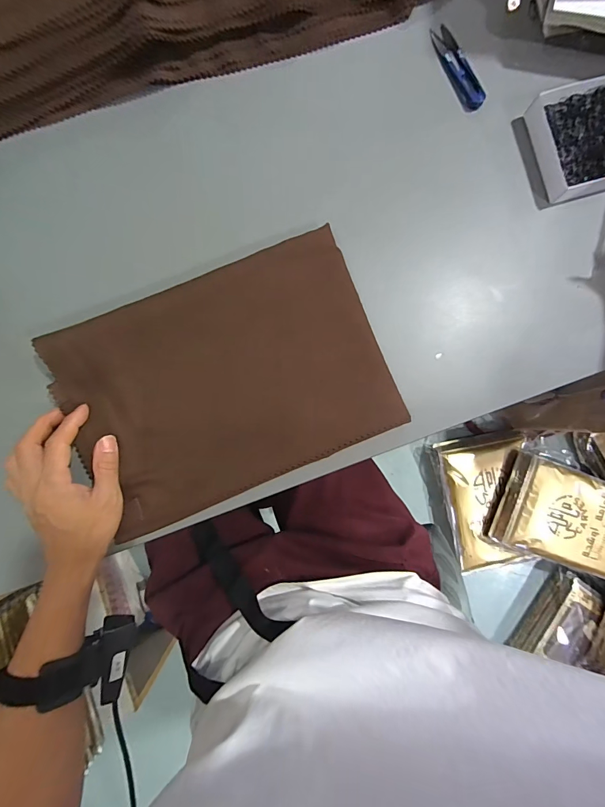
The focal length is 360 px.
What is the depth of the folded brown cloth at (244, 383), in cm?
36.6
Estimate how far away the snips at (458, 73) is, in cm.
39.9
